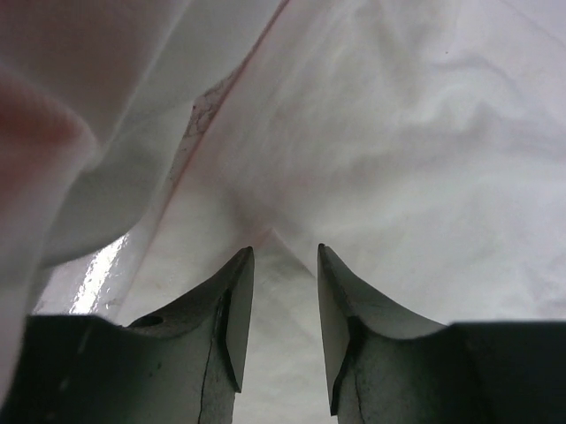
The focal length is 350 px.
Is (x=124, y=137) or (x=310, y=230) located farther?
(x=310, y=230)

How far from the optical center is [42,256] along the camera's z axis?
137 mm

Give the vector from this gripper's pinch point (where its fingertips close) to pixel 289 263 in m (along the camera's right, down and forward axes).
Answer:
(0.002, 0.006, 0.019)

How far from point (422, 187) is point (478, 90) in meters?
0.057

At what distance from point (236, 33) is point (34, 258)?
123 mm

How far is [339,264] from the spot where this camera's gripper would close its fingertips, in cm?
3.6

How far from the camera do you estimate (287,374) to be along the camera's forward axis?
0.583ft

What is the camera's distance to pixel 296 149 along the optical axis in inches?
6.30

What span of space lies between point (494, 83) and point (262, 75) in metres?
0.119

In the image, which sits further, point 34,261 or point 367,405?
point 34,261

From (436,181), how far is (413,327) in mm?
126

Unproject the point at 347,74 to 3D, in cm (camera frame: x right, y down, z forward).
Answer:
(2.7, -6.4, 15.9)

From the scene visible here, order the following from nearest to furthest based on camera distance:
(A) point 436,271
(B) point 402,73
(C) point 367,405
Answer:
(C) point 367,405, (B) point 402,73, (A) point 436,271

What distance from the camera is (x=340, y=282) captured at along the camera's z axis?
10.1 centimetres

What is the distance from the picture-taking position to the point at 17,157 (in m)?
0.120

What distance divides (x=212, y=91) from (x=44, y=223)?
0.085 meters

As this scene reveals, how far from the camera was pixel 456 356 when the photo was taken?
33mm

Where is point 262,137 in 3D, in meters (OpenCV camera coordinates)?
(-0.012, -0.034, 0.156)

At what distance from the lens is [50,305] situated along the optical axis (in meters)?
0.150

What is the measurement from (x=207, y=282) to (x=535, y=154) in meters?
0.186

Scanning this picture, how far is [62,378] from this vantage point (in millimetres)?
32

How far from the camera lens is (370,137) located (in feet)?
0.545

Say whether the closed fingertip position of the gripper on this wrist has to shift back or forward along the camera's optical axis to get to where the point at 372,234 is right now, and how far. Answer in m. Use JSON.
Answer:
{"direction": "forward", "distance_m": 0.025}

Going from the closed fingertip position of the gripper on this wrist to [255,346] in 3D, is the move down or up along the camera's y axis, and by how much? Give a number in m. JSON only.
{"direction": "down", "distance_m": 0.048}

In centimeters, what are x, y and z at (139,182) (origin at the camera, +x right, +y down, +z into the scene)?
(-6.3, -1.3, 14.6)

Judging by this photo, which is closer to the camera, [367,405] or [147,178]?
[367,405]

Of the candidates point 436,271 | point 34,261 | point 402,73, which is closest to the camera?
point 34,261
